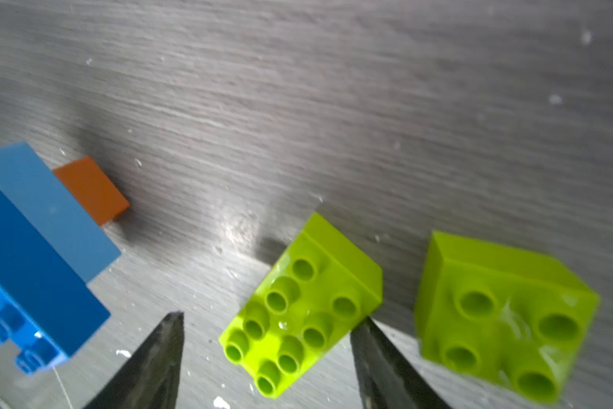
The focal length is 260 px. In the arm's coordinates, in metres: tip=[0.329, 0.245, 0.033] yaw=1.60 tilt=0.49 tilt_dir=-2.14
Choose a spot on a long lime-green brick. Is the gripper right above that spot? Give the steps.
Long lime-green brick: at (303, 313)
Going straight down, the gripper lands at: (292, 328)
Offset right in the picture ≈ 0.004 m
Offset up in the picture ≈ 0.007 m
Picture right, in the arm's axes = (cos(yaw), sin(yaw)) = (cos(1.60), sin(1.60)) = (-0.029, 1.000)
Picture up, in the arm's axes = (-sin(yaw), cos(yaw)) = (-1.000, -0.029)
Move = offset right × picture right + offset up × picture up = 0.004 × (-0.029, 1.000) + 0.007 × (-1.000, -0.029) = (-0.007, 0.004) m
Target = tip + move = (0.329, 0.245) + (-0.007, 0.004) = (0.322, 0.249) m
Distance to move = √((-0.007)² + 0.004²) = 0.008 m
Lined up (within 0.02 m)? 0.008 < 0.02, so yes
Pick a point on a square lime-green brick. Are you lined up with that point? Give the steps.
Square lime-green brick: at (501, 317)
Going straight down, the gripper lands at: (292, 328)
Offset right in the picture ≈ 0.058 m
Offset up in the picture ≈ 0.021 m
Picture right, in the arm's axes = (cos(yaw), sin(yaw)) = (cos(1.60), sin(1.60)) = (-0.029, 1.000)
Picture up, in the arm's axes = (-sin(yaw), cos(yaw)) = (-1.000, -0.029)
Move = offset right × picture right + offset up × picture up = 0.058 × (-0.029, 1.000) + 0.021 × (-1.000, -0.029) = (-0.023, 0.057) m
Target = tip + move = (0.329, 0.245) + (-0.023, 0.057) = (0.306, 0.302) m
Distance to move = √((-0.023)² + 0.057²) = 0.061 m
Lined up (within 0.02 m)? 0.061 ≥ 0.02, so no
